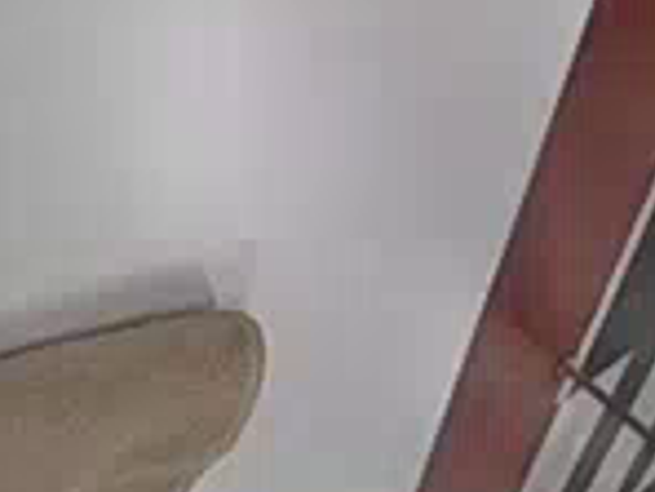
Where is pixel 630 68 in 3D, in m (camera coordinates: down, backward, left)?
(-0.489, -2.605, -0.836)

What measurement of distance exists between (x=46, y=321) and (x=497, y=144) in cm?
25.8

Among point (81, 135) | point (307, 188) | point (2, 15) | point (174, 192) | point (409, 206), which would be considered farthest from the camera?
point (409, 206)

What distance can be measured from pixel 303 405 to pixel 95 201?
23.3 cm

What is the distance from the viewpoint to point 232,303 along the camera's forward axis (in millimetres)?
434

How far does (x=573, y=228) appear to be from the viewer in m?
2.979

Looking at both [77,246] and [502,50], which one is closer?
[77,246]

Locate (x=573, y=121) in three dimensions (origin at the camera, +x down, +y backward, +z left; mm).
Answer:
(-333, -2549, -658)

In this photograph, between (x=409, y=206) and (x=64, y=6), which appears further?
(x=409, y=206)

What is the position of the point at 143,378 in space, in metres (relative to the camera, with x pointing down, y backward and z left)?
(0.050, -0.376, 0.070)

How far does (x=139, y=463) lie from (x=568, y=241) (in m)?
2.747

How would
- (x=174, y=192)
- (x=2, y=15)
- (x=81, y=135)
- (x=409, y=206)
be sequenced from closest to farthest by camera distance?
(x=2, y=15) < (x=81, y=135) < (x=174, y=192) < (x=409, y=206)

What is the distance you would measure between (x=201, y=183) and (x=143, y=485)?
144 mm

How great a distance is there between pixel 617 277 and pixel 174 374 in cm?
329.3

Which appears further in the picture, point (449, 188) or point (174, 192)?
point (449, 188)

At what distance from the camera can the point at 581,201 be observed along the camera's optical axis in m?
2.911

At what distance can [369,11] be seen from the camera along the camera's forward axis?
1.229ft

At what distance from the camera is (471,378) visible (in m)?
3.125

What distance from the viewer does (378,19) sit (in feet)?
1.247

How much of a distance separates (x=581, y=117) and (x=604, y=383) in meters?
1.862

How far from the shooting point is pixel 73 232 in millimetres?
340

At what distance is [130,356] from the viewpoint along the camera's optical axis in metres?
0.371

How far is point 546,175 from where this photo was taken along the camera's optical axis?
8.630ft
